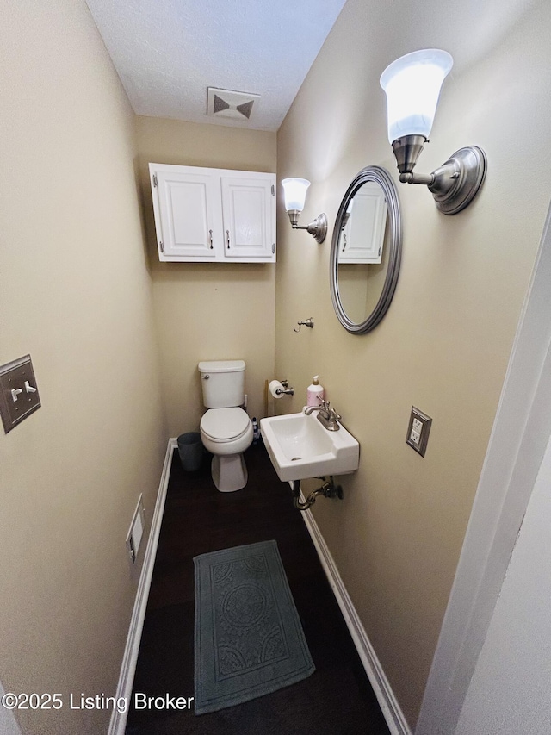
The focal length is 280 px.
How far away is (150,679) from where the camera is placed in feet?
3.60

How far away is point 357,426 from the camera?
117 cm

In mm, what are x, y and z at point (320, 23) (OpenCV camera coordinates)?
(187, -1422, 1163)

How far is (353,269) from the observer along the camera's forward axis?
1129 mm

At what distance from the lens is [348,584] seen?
1.29 m

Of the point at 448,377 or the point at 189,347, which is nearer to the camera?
the point at 448,377

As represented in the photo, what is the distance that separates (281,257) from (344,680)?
7.65 feet

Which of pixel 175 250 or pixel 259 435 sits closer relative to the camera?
pixel 175 250

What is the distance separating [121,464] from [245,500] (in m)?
1.07

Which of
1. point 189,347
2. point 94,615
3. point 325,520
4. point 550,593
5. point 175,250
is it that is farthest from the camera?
point 189,347

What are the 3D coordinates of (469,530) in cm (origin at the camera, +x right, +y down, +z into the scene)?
(45, 38, 65)

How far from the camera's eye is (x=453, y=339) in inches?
27.1

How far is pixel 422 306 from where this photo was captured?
0.78 meters

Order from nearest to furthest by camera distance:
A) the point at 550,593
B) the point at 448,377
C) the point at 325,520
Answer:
1. the point at 550,593
2. the point at 448,377
3. the point at 325,520

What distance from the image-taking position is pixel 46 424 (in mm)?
666

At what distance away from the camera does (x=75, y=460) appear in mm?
788

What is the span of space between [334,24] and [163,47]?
0.78 metres

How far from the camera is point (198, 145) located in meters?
1.97

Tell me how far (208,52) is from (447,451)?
76.4 inches

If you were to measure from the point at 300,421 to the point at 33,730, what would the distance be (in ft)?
4.00

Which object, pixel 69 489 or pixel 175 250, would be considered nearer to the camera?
pixel 69 489

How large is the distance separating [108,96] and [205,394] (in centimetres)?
180

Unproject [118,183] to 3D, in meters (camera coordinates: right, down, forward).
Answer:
(-0.78, -0.91, 1.39)
